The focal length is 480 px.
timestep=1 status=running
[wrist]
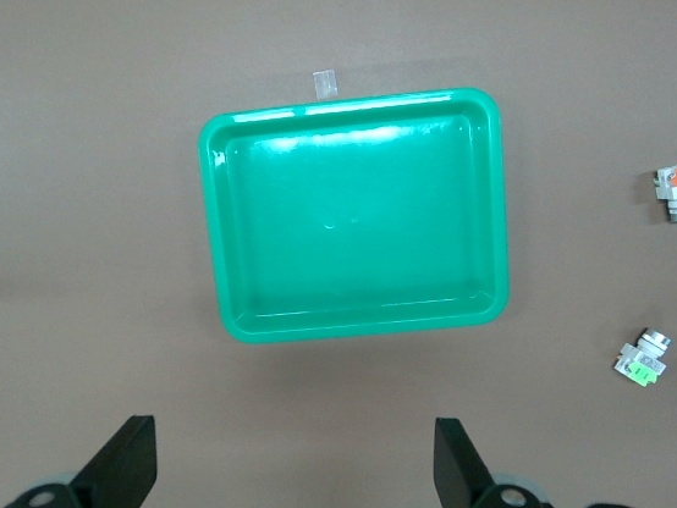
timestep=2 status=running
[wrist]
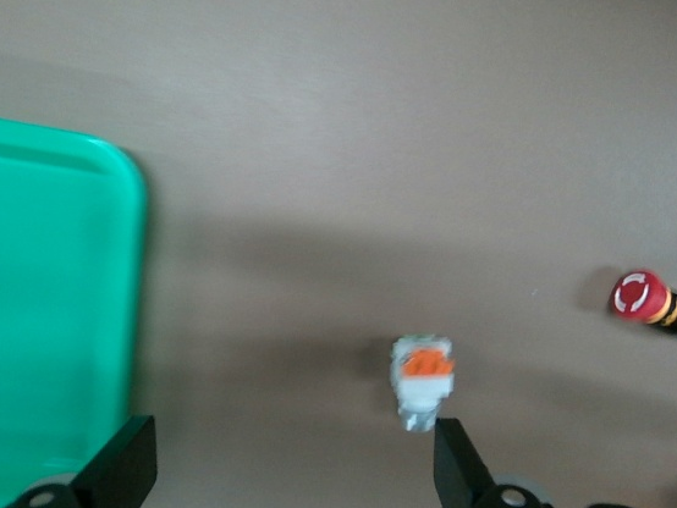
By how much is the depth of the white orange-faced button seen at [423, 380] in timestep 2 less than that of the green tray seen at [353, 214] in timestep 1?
0.209 m
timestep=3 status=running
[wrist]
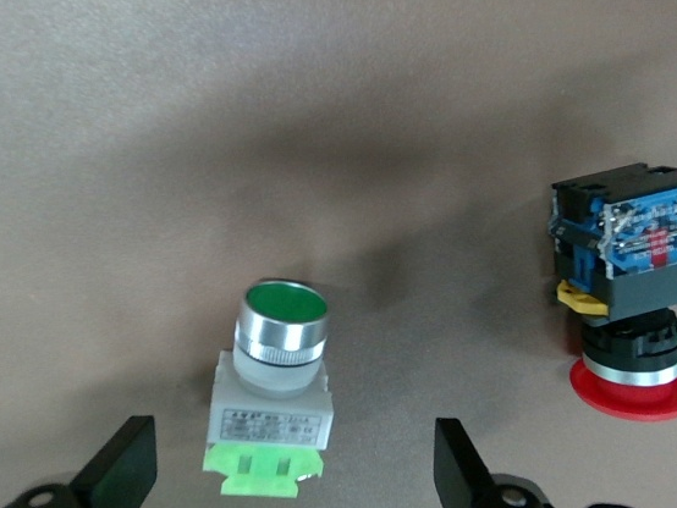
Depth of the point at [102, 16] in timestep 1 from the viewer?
about 0.527 m
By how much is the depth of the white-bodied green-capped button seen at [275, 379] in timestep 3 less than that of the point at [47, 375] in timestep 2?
0.205 m
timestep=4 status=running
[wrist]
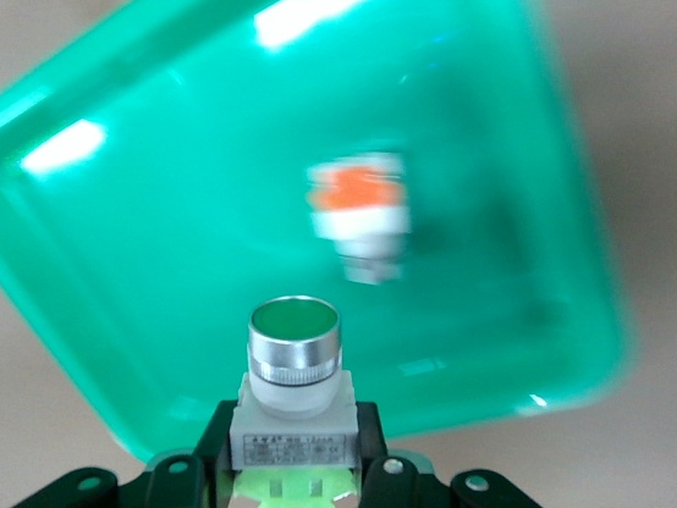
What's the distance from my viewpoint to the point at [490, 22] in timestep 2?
about 0.324 m
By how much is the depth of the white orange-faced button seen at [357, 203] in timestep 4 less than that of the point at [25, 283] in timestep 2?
0.095 m
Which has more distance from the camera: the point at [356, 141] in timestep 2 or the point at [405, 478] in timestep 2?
the point at [405, 478] in timestep 2
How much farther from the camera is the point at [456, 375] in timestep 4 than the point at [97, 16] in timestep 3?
0.169 m
